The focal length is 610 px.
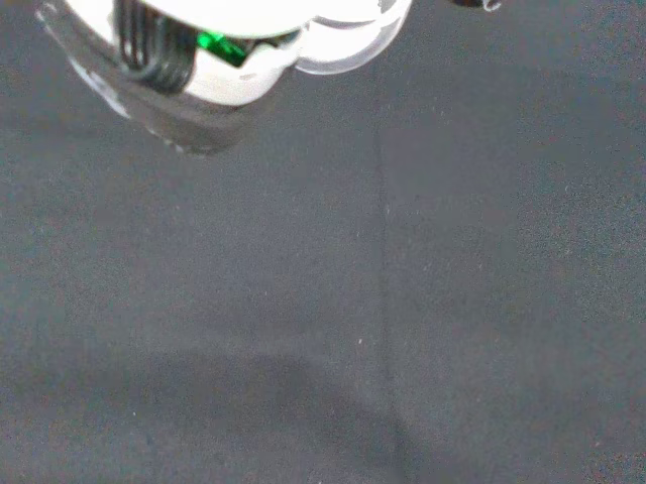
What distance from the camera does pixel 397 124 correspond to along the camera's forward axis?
1.661ft

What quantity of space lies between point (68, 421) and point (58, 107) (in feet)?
0.828

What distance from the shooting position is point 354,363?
34.7cm

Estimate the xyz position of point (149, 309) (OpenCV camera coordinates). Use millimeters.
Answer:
(-100, 38, 351)

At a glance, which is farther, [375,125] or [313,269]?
[375,125]

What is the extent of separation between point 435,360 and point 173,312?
153 mm

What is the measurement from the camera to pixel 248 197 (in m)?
0.423

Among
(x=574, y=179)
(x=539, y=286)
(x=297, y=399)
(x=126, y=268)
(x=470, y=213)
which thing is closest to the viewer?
(x=297, y=399)

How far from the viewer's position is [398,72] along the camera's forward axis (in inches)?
22.02

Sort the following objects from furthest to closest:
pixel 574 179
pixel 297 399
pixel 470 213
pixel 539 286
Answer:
pixel 574 179 > pixel 470 213 > pixel 539 286 > pixel 297 399

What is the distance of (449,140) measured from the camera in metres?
0.501

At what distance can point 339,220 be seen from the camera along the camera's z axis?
422mm

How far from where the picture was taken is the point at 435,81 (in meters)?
0.559

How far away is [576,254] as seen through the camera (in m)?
0.434

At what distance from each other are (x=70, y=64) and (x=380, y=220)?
27.9cm

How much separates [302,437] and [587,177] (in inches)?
12.74

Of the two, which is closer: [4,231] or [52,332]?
[52,332]

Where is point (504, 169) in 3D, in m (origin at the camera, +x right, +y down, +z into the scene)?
(0.140, -0.058, 0.487)

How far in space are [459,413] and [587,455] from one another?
70 millimetres

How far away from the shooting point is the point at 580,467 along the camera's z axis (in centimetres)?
32.6

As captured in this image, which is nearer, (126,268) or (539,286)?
(126,268)

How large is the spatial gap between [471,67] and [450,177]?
169 millimetres

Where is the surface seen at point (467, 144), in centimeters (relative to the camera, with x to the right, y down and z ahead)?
(11.5, -8.0, 50.2)
